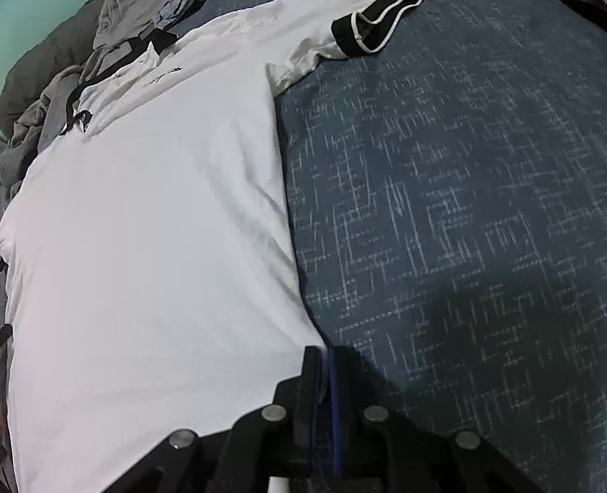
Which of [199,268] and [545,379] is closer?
[545,379]

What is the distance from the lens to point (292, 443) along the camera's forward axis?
0.218 ft

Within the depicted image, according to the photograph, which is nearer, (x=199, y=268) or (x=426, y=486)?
(x=426, y=486)

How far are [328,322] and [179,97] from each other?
0.237 metres

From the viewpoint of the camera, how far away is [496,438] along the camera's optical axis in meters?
0.074

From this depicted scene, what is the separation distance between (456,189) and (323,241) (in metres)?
0.068

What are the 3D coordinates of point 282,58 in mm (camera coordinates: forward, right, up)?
(192, -18, 144)

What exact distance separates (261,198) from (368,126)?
7.2 centimetres

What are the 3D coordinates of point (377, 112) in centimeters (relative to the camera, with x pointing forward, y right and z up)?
(15.8, 4.2, 8.0)

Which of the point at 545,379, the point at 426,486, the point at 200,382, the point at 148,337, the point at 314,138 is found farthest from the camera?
the point at 314,138

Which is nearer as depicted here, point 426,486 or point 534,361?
point 426,486

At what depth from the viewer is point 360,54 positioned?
0.184 m

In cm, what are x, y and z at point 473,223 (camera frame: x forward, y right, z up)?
(11.3, 7.3, 1.2)

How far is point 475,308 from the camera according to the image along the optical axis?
0.326 feet

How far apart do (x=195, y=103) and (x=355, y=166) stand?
155 millimetres

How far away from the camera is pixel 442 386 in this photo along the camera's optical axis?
92 mm

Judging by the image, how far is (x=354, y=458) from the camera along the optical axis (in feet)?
0.197

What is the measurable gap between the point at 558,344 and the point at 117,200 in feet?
0.956

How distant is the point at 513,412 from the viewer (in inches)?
3.00

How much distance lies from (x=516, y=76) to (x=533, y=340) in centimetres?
16.8

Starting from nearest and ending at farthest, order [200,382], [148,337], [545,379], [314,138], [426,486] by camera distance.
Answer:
[426,486] < [545,379] < [200,382] < [148,337] < [314,138]

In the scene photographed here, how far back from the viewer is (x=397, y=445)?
2.31 inches

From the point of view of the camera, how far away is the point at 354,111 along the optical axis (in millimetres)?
165
